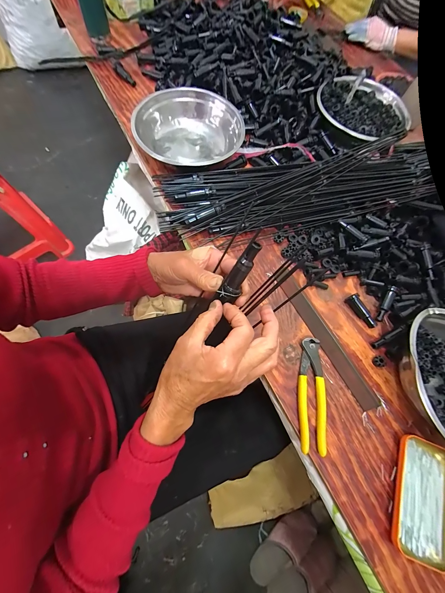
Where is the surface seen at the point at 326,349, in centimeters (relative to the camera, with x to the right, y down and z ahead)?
(17.4, 8.8, 41.4)

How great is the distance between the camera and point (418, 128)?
702 mm

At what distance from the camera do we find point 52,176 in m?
1.505

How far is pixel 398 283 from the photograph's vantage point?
0.451 meters

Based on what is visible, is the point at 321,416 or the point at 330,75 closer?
the point at 321,416

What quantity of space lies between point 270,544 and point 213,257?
111.2cm

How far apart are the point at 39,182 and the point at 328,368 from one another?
71.68 inches

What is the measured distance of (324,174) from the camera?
1.625 feet

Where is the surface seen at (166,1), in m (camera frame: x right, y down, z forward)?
(-0.170, -0.898, 0.752)

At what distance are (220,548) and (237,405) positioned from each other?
803 mm

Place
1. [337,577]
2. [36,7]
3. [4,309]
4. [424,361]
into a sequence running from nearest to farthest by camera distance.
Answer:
[4,309] → [424,361] → [337,577] → [36,7]

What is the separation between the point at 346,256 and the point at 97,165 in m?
1.629

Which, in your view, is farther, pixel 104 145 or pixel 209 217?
pixel 104 145

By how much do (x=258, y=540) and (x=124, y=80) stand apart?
4.977 ft

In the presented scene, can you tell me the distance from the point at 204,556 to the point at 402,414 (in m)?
0.962

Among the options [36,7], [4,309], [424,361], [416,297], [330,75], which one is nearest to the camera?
[4,309]

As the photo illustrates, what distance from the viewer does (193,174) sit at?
1.583 ft

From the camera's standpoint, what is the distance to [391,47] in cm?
86.2

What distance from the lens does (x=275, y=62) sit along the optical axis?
646 mm

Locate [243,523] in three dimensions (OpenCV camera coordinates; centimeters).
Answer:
(7.5, 80.8, 87.9)

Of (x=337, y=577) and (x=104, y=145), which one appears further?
(x=104, y=145)

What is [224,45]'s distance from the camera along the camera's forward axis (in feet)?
2.114

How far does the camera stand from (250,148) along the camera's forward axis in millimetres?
559
